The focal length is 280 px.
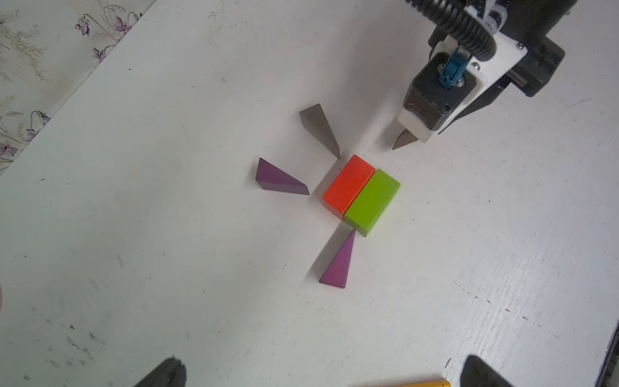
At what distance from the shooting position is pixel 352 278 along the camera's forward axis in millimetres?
295

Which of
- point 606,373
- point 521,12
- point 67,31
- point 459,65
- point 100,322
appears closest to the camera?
point 459,65

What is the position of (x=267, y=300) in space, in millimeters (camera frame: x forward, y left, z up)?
(300, 45, -109)

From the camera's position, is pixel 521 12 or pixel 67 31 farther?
pixel 67 31

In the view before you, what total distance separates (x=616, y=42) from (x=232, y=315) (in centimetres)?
55.1

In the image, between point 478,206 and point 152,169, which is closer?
point 478,206

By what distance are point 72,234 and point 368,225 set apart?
357mm

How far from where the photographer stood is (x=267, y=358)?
0.281m

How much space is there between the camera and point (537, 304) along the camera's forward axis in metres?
0.262

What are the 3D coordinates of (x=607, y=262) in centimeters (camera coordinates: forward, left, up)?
(26.6, -30.2, -6.5)

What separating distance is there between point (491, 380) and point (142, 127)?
1.449ft

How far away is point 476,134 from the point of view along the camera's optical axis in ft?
1.072

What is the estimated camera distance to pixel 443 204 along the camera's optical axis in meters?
0.306

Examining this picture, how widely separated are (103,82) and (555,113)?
0.597 m

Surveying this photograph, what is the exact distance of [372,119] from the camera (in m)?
0.351

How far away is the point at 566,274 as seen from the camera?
0.877 ft

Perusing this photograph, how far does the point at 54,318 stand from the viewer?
32.5 cm

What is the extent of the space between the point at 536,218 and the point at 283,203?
27.6cm

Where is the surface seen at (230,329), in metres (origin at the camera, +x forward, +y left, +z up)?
(0.295, 0.083, -0.136)

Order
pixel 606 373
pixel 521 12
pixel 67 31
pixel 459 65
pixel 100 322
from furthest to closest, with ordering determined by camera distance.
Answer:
pixel 67 31 > pixel 100 322 > pixel 606 373 > pixel 521 12 > pixel 459 65

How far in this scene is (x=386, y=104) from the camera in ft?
1.167

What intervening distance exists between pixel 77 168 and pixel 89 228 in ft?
0.277
